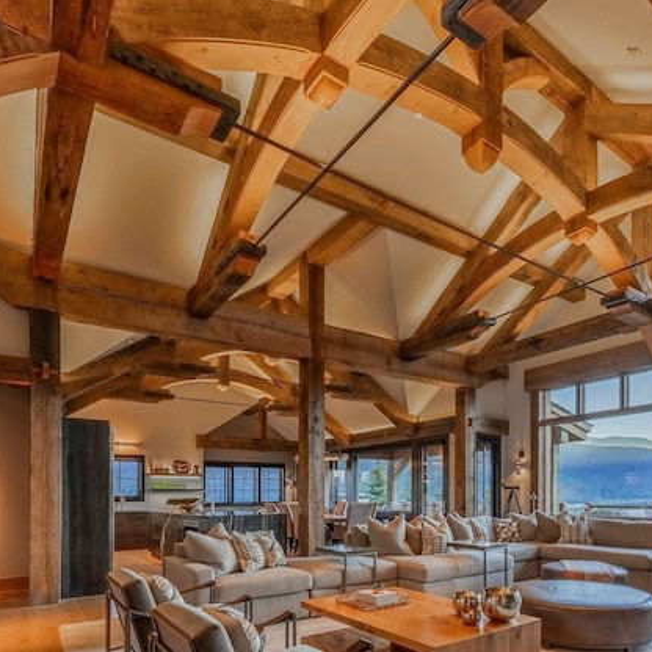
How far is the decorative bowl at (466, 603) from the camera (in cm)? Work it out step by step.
Opposite edges: (452, 602), (481, 602)
Real size ≈ 20.5 cm
Apparent size = 481 − 452 = 29 px
Focal length ≈ 570 px
Depth = focal length × real size ÷ apparent size = 570 × 20.5 ÷ 29 = 402.9 cm
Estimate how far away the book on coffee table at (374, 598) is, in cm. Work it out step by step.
Opposite edges: (354, 596), (400, 599)
Real size ≈ 36.7 cm
Apparent size = √((400 − 354)² + (599 − 596)²) = 46 px
Depth = focal length × real size ÷ apparent size = 570 × 36.7 ÷ 46 = 454.8 cm
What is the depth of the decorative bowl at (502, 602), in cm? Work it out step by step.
Opposite edges: (482, 603), (522, 603)
Real size ≈ 28.6 cm
Apparent size = 522 − 482 = 40 px
Depth = focal length × real size ÷ apparent size = 570 × 28.6 ÷ 40 = 407.6 cm
